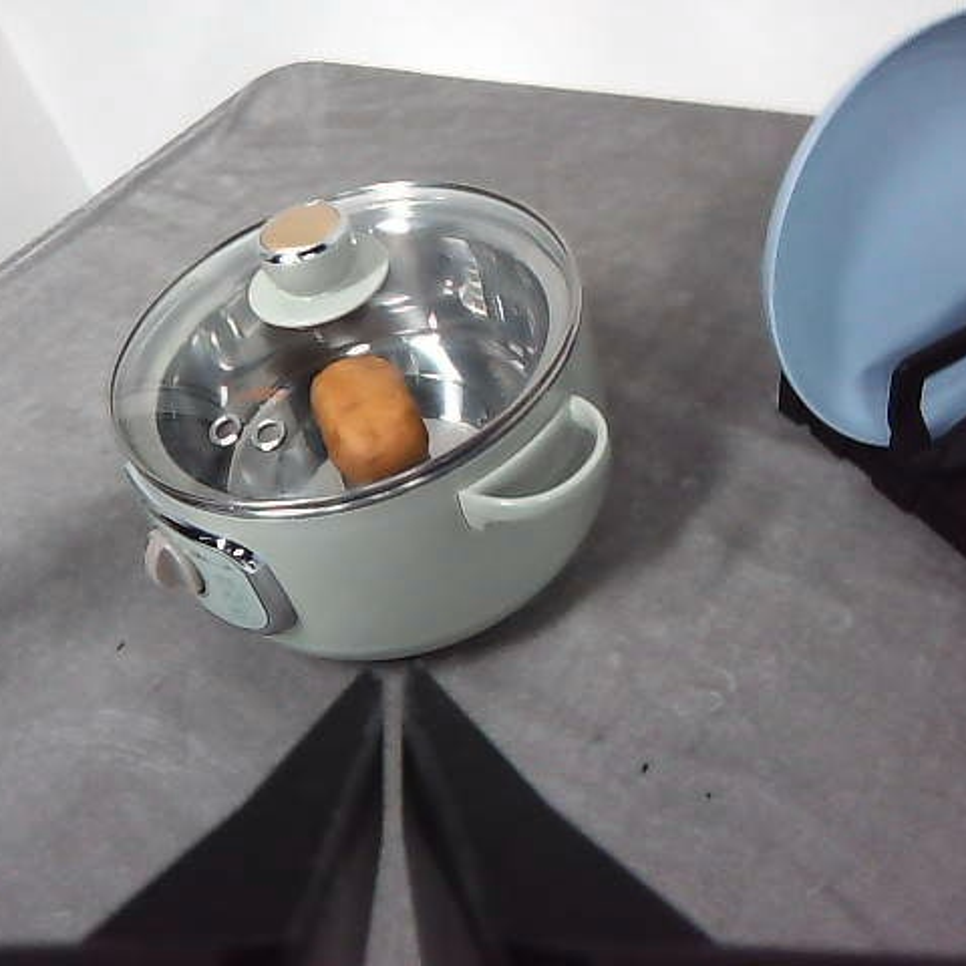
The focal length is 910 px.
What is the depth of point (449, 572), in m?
0.408
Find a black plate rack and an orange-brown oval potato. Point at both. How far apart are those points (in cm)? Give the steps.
Black plate rack: pixel (956, 481), depth ≈ 45.4 cm
Orange-brown oval potato: pixel (361, 401), depth ≈ 47.1 cm
Gap in the image plane ≈ 29.9 cm
Depth gap = 47.1 - 45.4 = 1.7 cm
Total distance = √(gap in the image plane² + depth gap²) = √(29.9² + 1.7²) = 29.9 cm
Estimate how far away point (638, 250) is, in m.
0.654
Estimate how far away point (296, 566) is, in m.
0.398
